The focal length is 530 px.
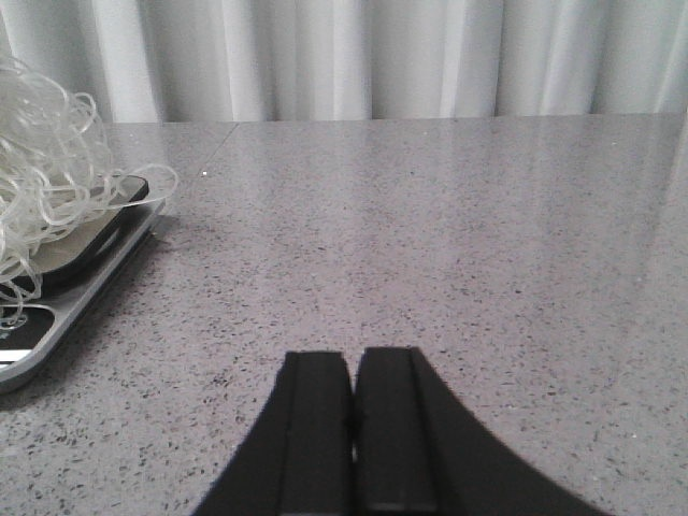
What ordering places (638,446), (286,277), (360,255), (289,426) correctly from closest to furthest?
(289,426) → (638,446) → (286,277) → (360,255)

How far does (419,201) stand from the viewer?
425 mm

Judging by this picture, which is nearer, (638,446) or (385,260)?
(638,446)

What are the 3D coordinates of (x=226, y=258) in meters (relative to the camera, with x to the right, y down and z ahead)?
(-0.075, 0.008, 0.346)

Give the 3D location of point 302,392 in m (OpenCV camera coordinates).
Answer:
(-0.007, 0.025, 0.092)

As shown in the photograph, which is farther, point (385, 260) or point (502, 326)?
point (385, 260)

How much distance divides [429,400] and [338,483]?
0.074 feet

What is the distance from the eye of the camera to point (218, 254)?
13.80 inches

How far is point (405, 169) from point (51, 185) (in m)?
0.304

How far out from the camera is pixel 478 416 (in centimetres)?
21.7

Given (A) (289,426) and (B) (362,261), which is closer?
(A) (289,426)

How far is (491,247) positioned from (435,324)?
0.325 ft

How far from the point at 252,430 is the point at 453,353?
0.186 m

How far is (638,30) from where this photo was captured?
643 millimetres

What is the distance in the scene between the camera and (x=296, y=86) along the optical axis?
2.224ft

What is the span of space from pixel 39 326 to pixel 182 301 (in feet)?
0.243

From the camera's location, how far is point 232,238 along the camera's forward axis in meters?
0.374

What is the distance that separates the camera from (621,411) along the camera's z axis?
0.218 m

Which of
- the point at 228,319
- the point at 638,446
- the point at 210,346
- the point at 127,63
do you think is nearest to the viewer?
the point at 638,446

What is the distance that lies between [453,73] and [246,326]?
0.495m

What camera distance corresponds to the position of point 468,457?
2.83 inches

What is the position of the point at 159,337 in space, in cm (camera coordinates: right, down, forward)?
(-9.2, 4.6, 27.0)

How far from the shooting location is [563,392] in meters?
0.228
